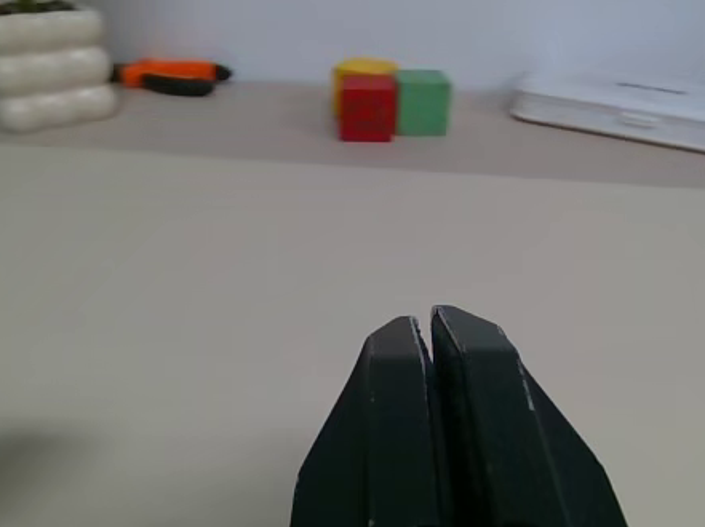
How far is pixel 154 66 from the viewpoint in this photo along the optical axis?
592 mm

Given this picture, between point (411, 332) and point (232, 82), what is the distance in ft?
1.882

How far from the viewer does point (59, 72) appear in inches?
18.84

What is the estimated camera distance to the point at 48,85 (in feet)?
1.569

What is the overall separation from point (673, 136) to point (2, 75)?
0.490 metres

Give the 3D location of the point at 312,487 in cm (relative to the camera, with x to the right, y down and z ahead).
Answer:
(-0.4, 2.3, 6.4)

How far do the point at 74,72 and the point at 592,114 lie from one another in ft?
1.292

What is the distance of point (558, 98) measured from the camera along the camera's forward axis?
0.498 metres

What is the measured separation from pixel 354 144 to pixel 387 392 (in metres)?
0.405

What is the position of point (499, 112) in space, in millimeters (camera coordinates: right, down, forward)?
(125, -127, 543)

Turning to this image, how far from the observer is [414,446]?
6.3 centimetres

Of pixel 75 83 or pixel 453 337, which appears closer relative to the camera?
pixel 453 337

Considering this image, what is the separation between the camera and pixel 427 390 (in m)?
0.074

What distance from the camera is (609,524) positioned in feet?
0.192

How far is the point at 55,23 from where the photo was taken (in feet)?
1.529

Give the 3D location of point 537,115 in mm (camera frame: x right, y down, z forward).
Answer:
(148, -117, 510)

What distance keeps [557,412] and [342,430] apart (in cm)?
2.4

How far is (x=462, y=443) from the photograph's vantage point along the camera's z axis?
6.6cm

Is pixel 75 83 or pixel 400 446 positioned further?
pixel 75 83
